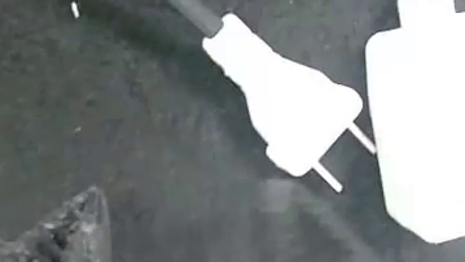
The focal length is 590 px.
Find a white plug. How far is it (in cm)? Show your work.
Location: (302, 112)
Edges: (263, 137), (307, 67)
Span in the image = √((307 - 263)² + (137 - 67)²) = 83 px
Actual span ≈ 1.9 cm
Depth = focal length × actual span / span in the image = 590 × 1.9 / 83 = 13.5 cm
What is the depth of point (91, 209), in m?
0.120
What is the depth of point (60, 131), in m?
0.139
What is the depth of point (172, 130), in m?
0.143
